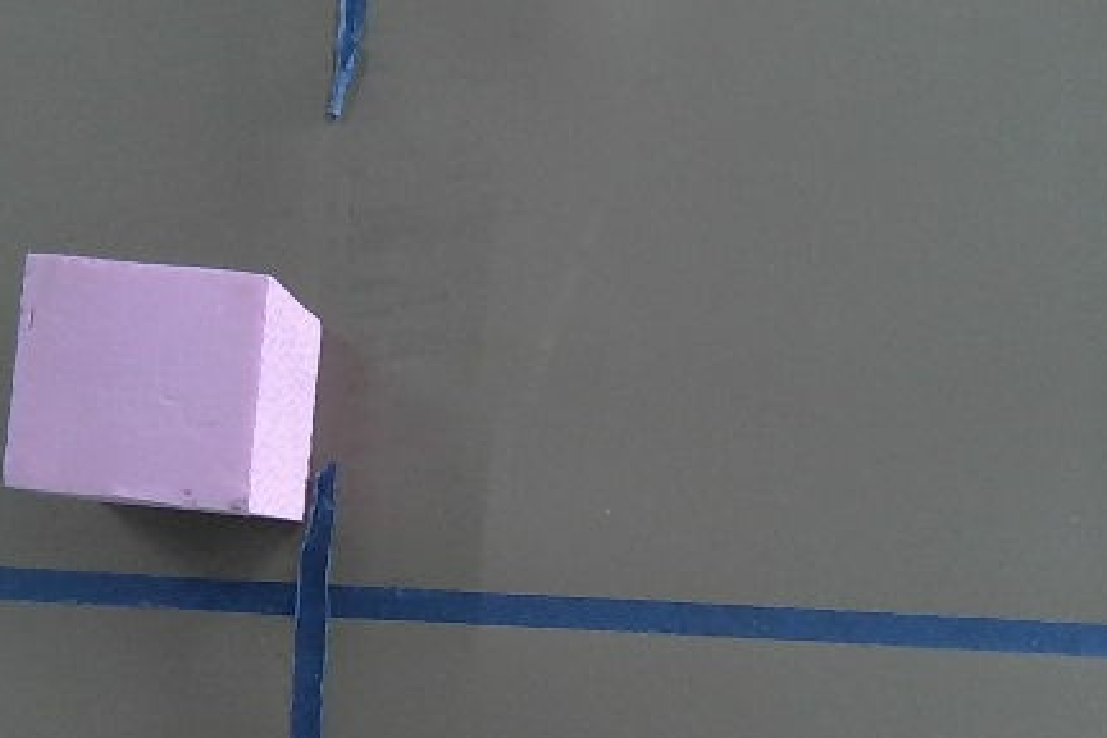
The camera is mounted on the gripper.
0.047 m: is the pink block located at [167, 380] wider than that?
Yes
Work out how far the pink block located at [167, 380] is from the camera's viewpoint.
0.295 m
